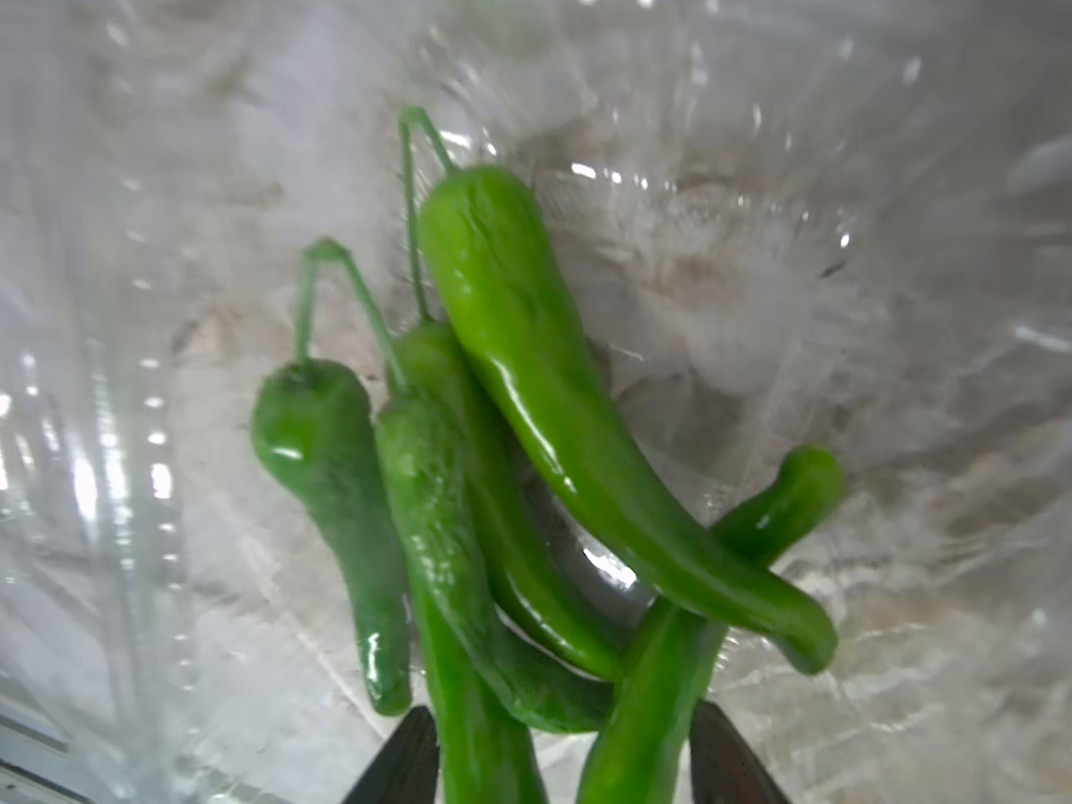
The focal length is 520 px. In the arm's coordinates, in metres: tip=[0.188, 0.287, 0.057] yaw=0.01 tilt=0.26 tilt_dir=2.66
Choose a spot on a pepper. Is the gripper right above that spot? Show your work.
Pepper: pixel (629, 779)
Going straight down, the gripper lands at: (577, 697)
Offset right in the picture ~ 0.011 m
Offset up in the picture ~ -0.007 m
Picture right, in the arm's axes = (cos(yaw), sin(yaw)) = (cos(0.01), sin(0.01)) = (1.000, 0.010)
Picture up, in the arm's axes = (-sin(yaw), cos(yaw)) = (-0.010, 1.000)
Move = offset right * picture right + offset up * picture up = 0.011 * (1.000, 0.010) + (-0.007) * (-0.010, 1.000) = (0.011, -0.007) m
Target = tip + move = (0.188, 0.287) + (0.011, -0.007) = (0.199, 0.280) m
Length of the move = sqrt(0.011**2 + (-0.007)**2) = 0.013 m
Lined up (within 0.02 m)? 0.013 < 0.02, so yes
